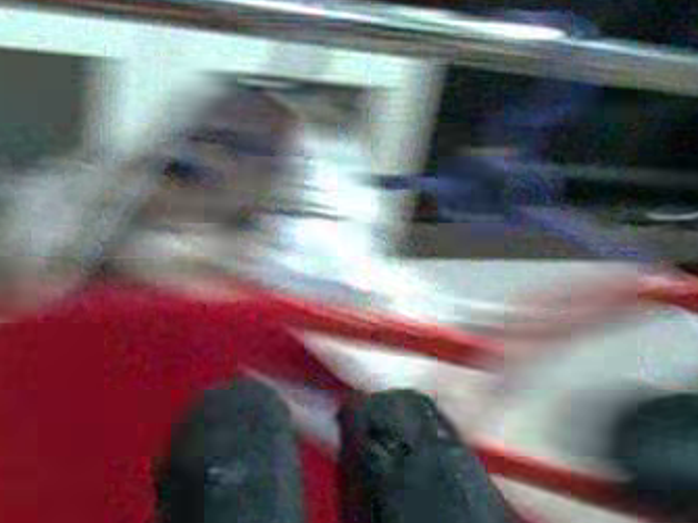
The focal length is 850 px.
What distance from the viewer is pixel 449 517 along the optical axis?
6.9 cm

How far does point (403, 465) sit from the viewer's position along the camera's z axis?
0.075 m

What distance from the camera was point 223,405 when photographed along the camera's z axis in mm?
81

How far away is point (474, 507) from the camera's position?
71 millimetres

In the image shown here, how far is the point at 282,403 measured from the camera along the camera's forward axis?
8.4 centimetres
